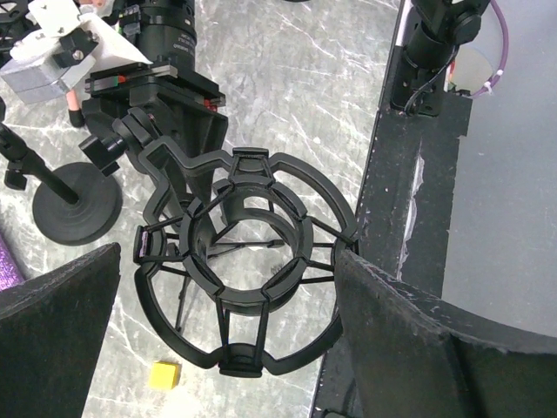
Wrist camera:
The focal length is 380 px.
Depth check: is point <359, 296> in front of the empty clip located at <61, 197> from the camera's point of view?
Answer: yep
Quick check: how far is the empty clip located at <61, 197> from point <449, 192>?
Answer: 0.500 meters
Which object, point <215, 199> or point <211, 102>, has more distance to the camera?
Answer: point <211, 102>
